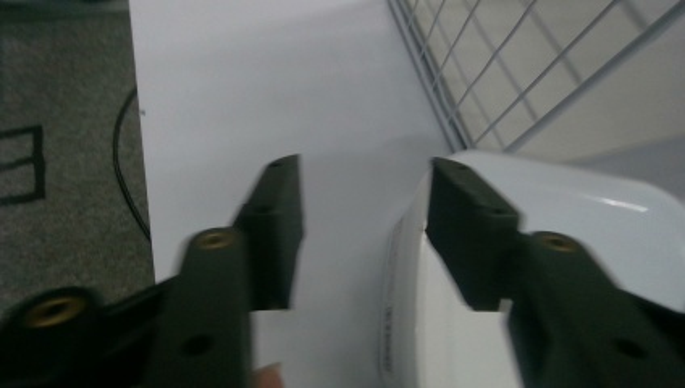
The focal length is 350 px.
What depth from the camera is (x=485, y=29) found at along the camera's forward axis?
24.7cm

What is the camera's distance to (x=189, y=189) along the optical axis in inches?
7.28

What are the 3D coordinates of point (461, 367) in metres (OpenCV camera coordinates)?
(0.056, 0.082, 0.166)

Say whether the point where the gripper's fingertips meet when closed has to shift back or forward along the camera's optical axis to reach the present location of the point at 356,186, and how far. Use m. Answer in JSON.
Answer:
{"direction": "forward", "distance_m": 0.092}

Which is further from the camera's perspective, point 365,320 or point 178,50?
point 178,50

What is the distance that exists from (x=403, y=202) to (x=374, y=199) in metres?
0.017

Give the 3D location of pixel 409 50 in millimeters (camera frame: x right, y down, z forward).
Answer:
(46, -99, 241)

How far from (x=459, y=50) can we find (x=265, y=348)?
219 mm

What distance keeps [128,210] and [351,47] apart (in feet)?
2.938

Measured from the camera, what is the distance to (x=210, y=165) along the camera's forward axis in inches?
7.54

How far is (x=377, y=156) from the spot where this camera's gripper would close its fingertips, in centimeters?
10.4

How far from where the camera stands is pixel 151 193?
0.181 meters

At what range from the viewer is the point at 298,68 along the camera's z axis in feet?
0.731

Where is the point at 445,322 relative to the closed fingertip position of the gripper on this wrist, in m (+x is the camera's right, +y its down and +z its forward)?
(0.046, 0.068, 0.065)

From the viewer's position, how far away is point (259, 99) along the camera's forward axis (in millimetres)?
211

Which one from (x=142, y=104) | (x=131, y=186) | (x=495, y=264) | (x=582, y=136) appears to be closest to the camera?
(x=495, y=264)

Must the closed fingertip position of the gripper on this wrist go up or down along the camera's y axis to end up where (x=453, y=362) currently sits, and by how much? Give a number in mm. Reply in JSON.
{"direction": "down", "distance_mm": 85}

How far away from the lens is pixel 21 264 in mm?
840

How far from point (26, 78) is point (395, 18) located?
124.5 centimetres

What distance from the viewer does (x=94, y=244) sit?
0.874 m

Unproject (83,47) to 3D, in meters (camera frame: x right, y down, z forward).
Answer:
(-0.796, -0.450, 1.067)

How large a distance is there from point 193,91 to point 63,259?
2.981 feet

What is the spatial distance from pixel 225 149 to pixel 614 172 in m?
0.242

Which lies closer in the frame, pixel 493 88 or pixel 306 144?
pixel 306 144

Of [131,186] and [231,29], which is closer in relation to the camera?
[231,29]

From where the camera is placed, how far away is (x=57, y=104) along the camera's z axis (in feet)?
3.275

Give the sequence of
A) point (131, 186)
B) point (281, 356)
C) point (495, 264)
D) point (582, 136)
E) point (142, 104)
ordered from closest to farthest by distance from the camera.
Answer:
point (495, 264) < point (281, 356) < point (142, 104) < point (582, 136) < point (131, 186)
